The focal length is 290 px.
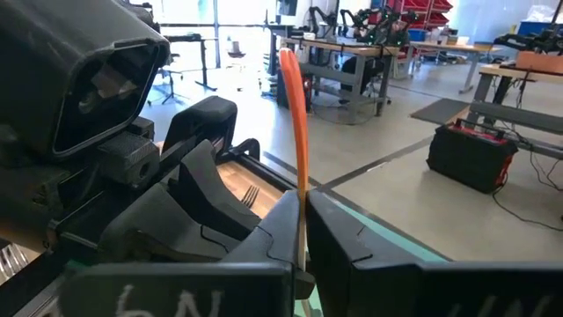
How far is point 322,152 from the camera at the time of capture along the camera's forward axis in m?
2.673

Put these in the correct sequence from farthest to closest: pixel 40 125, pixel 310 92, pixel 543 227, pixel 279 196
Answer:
pixel 310 92 → pixel 543 227 → pixel 279 196 → pixel 40 125

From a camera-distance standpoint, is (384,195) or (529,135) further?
(529,135)

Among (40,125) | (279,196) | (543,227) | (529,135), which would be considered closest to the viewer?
(40,125)

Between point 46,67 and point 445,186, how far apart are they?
253.1 centimetres

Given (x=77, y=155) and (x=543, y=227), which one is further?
(x=543, y=227)

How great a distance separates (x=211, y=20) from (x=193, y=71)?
78.6cm

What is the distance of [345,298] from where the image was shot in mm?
67

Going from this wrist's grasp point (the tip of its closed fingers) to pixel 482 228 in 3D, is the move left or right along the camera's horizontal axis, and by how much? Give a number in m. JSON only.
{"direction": "right", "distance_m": 1.268}

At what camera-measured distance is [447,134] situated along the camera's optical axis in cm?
220.6

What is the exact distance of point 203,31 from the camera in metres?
4.187

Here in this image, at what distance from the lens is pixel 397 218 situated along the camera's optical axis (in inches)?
72.69

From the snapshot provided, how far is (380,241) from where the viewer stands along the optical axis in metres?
0.068

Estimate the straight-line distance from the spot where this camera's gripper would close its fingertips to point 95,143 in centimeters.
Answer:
9.3

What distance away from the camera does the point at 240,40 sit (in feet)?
14.279

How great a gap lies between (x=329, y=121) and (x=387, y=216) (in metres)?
1.746

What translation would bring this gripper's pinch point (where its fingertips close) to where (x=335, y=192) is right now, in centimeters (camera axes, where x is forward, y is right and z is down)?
(198.8, 40.6, 23.8)

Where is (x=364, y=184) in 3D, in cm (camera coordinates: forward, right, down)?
(220.6, 66.2, 21.0)

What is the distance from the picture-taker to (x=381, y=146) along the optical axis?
9.240 feet

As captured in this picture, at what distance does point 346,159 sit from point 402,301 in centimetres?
258.0

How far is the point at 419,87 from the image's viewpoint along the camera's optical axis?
15.045 feet

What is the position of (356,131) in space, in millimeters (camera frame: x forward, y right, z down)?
(3138, 854, -279)

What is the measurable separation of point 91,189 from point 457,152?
2510 mm

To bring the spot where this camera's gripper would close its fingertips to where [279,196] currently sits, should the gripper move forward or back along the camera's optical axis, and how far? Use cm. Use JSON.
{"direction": "forward", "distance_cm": 38.4}

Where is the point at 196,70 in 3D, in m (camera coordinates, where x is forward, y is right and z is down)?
(4.307, -1.232, -1.296)

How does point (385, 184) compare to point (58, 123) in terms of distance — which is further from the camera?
point (385, 184)

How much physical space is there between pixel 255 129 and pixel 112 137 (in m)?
3.000
